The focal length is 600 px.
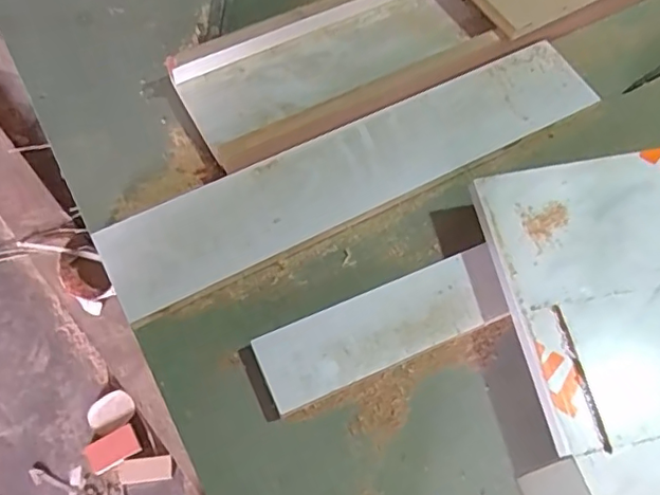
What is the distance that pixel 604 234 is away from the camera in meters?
0.564

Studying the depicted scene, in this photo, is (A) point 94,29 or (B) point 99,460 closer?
(A) point 94,29

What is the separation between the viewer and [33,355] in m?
1.391

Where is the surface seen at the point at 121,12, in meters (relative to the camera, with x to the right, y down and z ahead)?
(-0.260, -0.293, 0.751)

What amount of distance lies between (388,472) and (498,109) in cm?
41.2

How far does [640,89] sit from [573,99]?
0.102m

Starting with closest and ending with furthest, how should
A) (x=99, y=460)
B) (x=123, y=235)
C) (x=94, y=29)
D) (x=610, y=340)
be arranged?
(x=610, y=340) → (x=123, y=235) → (x=94, y=29) → (x=99, y=460)

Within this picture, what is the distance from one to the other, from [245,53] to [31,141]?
1.306 metres

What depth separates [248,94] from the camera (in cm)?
67.2

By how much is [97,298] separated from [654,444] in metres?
1.239

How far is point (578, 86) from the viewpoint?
0.707m

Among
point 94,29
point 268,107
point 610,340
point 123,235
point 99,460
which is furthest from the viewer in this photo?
point 99,460

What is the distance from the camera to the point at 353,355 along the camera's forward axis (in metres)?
0.536

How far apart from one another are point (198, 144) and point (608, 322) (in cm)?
44.4

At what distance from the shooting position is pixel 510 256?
0.551 metres

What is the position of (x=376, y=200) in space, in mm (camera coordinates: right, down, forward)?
(48, -49, 624)

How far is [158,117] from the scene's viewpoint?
0.683 m

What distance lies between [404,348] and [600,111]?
15.18 inches

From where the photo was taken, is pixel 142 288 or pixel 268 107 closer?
pixel 142 288

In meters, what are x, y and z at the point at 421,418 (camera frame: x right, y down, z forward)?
(0.081, 0.151, 0.533)

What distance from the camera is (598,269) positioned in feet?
1.797

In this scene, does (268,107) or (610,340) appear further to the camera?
(268,107)

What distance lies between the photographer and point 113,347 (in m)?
1.394
